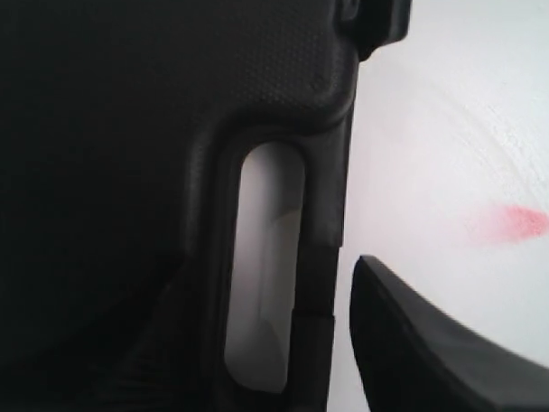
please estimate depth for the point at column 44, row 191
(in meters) 0.130 meters
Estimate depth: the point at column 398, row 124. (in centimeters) 17.3 centimeters
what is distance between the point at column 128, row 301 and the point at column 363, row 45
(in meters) 0.094 meters
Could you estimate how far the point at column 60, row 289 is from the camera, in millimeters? 132 millimeters
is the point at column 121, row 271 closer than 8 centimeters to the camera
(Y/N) N
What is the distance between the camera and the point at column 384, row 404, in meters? 0.094 meters
